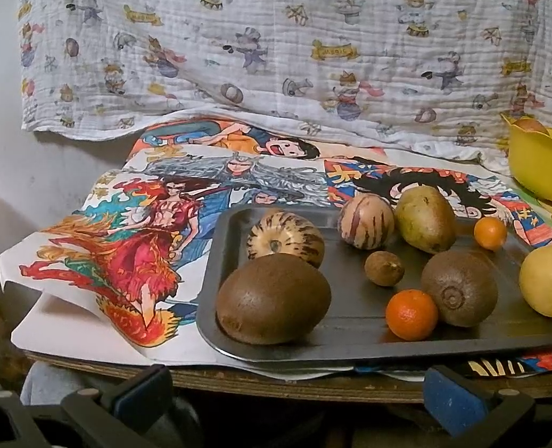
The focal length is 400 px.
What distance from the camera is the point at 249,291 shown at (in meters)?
0.203

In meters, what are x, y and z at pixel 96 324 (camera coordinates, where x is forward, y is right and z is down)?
(0.232, -0.118, 0.062)

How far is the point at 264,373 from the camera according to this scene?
0.696 feet

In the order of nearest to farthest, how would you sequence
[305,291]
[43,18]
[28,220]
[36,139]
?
1. [305,291]
2. [43,18]
3. [36,139]
4. [28,220]

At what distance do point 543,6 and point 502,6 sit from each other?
0.292ft

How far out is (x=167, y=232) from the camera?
1.140 ft

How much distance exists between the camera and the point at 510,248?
352 millimetres

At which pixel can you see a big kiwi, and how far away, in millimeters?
(272, 298), 201 millimeters

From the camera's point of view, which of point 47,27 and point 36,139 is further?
point 36,139

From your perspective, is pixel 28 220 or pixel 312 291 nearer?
pixel 312 291

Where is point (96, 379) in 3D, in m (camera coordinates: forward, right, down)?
(0.219, -0.116, 0.096)

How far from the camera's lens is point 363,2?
0.520 metres

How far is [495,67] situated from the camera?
53.8 centimetres

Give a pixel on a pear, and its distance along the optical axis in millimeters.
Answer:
[425, 218], 321 millimeters

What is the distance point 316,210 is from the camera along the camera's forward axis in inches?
14.81

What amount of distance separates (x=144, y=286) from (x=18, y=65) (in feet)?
2.108

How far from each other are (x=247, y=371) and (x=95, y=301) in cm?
10.5

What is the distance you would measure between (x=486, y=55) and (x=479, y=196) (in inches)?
10.12

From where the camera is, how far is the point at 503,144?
0.613 m

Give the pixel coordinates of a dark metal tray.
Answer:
[348,344]

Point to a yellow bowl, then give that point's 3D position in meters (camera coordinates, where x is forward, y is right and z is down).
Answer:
(549, 169), at (0.458, 0.382, -0.090)

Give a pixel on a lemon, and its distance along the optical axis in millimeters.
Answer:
(551, 281), 236 millimeters
